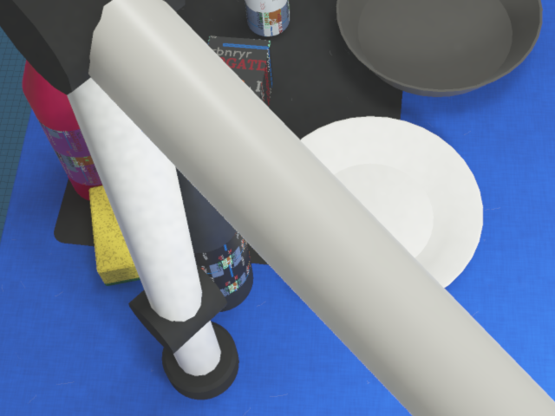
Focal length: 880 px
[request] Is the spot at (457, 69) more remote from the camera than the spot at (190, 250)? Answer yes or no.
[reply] Yes
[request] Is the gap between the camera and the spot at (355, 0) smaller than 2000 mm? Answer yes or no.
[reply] Yes
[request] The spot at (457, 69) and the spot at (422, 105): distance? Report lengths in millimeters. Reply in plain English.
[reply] Straight line: 64 mm.
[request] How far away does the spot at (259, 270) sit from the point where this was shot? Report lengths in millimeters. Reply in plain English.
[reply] 945 mm.
